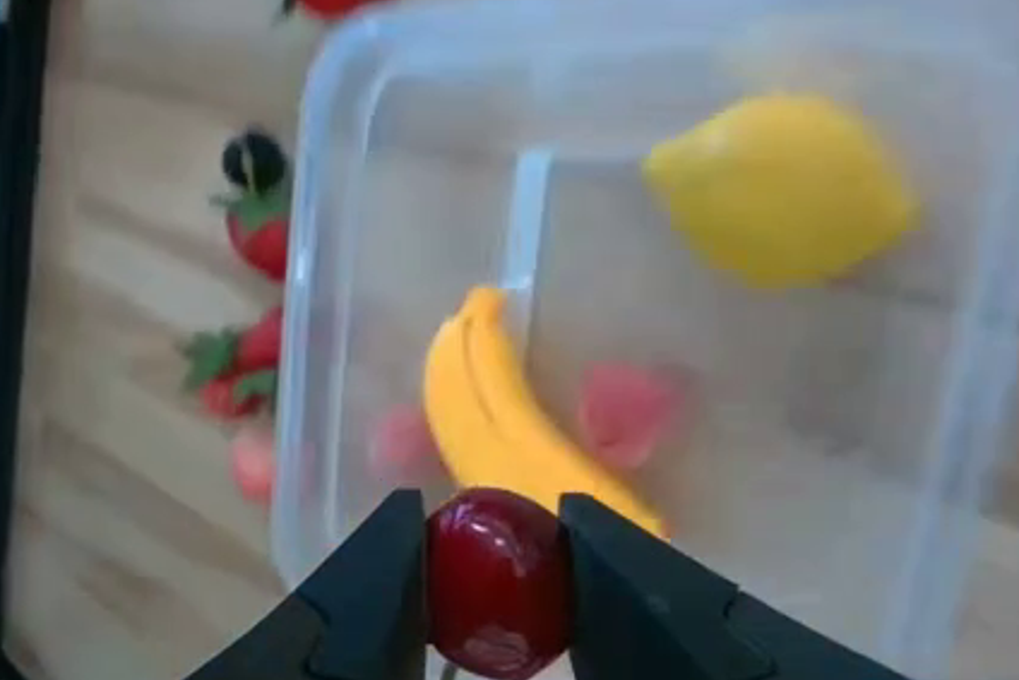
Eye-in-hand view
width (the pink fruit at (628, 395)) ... 29 millimeters
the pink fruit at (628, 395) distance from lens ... 230 millimeters
